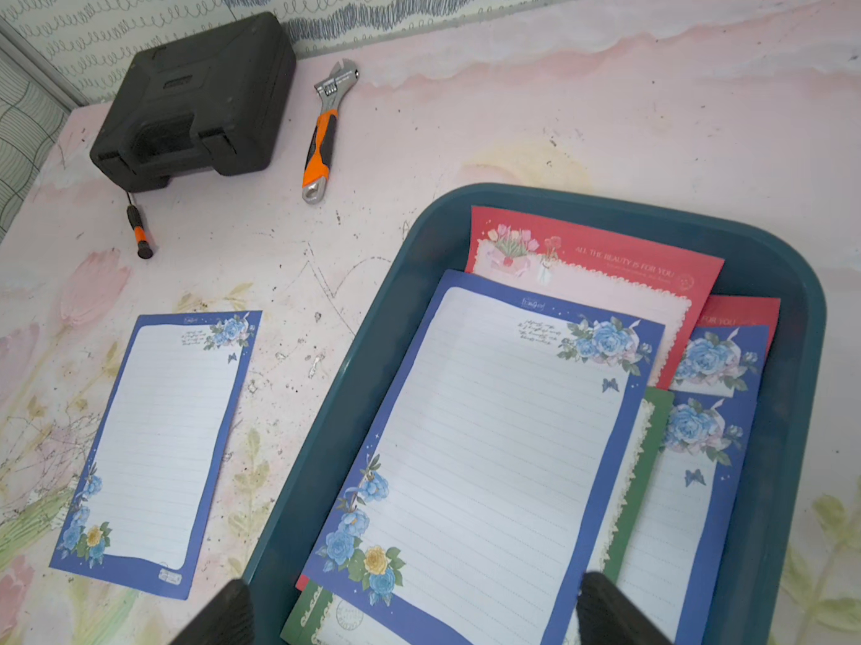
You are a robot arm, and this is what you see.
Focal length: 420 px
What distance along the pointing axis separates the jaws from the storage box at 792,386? 12.5 centimeters.
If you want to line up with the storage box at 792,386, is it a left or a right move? Right.
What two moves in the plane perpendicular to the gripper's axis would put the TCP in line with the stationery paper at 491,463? 5.6 centimeters right; 10.3 centimeters down.
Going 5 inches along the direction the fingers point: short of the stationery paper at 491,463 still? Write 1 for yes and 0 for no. 1
